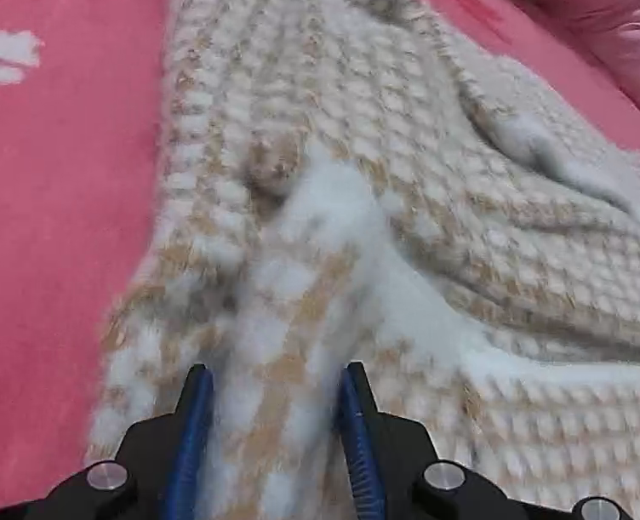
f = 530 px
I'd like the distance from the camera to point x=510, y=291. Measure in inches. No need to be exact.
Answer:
~6 in
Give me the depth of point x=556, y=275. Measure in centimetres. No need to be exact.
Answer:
~17 cm
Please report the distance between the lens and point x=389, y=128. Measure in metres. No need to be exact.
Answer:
~0.16 m
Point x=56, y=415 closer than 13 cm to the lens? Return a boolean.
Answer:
true
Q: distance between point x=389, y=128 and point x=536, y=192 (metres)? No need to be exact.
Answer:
~0.07 m
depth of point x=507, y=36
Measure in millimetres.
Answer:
~461 mm
